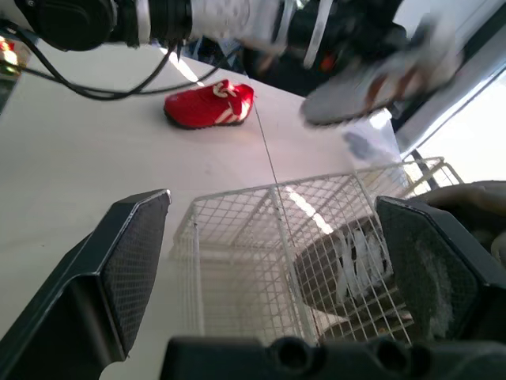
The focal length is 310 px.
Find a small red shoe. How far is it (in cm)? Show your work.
Position in the image: (222, 103)
Opposite edges: (207, 86), (211, 125)
Size in the image = sqrt((211 - 207)^2 + (125 - 86)^2) = 39 px
Physical size: about 6.7 cm
Depth = focal length * physical size / size in the image = 310 * 6.7 / 39 = 53.3 cm
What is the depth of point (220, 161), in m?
0.48
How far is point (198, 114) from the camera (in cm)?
48.3
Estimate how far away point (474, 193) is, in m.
0.18
